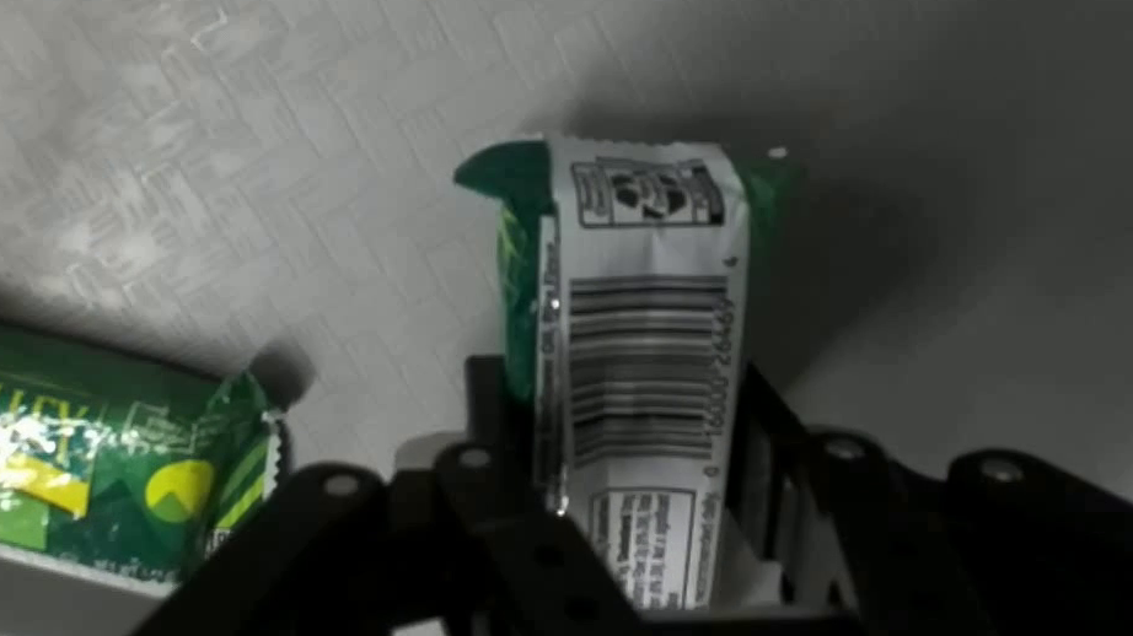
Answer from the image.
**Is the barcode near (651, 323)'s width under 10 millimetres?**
No.

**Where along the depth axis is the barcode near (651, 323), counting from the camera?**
~5 inches.

